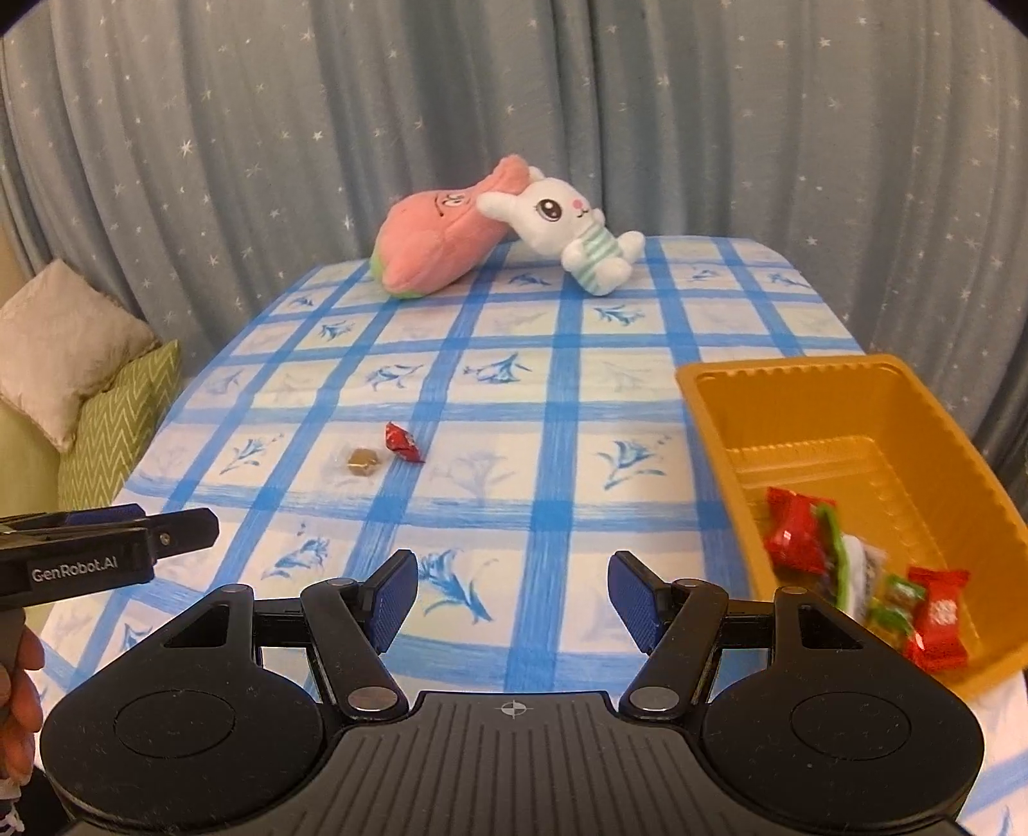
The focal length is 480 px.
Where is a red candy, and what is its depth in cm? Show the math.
Position in the image: (398, 439)
Endpoints: (384, 431), (421, 456)
Apparent span = sqrt((421 - 384)^2 + (456 - 431)^2) = 45 px
Actual span: about 3.6 cm
Distance = focal length * actual span / apparent span = 480 * 3.6 / 45 = 38.4 cm
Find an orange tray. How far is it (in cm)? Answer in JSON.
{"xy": [851, 431], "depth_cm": 32.6}
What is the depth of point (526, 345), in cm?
47.9
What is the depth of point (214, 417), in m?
0.470
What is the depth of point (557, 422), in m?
0.390
